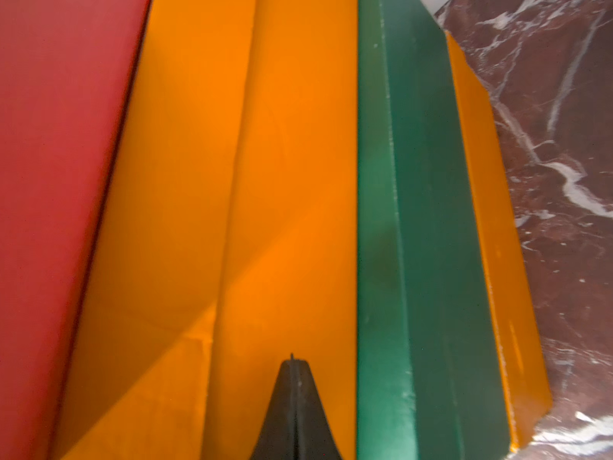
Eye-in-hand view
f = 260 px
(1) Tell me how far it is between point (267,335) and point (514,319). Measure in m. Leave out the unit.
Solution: 0.235
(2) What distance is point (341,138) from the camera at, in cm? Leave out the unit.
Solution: 14.6
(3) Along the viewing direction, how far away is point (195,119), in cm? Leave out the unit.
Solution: 8.8
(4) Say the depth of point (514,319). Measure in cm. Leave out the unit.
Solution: 22.9
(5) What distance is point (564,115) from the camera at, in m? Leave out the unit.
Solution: 0.280
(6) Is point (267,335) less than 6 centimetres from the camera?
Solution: no
